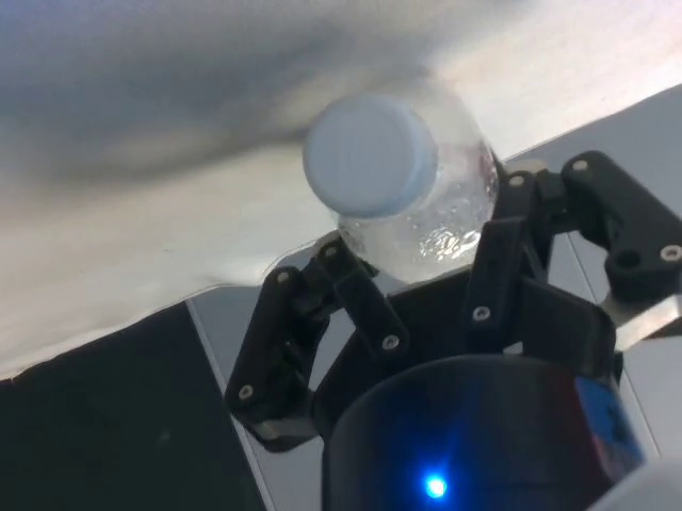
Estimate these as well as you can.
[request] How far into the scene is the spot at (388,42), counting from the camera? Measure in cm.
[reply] 18.1 centimetres or so.
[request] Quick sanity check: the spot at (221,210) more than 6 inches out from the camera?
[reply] yep
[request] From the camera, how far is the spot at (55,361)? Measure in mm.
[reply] Roughly 1011 millimetres.
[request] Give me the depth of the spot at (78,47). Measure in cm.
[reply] The camera is 11.8 centimetres from the spot at (78,47).
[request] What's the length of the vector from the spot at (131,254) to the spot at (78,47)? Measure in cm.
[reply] Close to 24.3 centimetres.
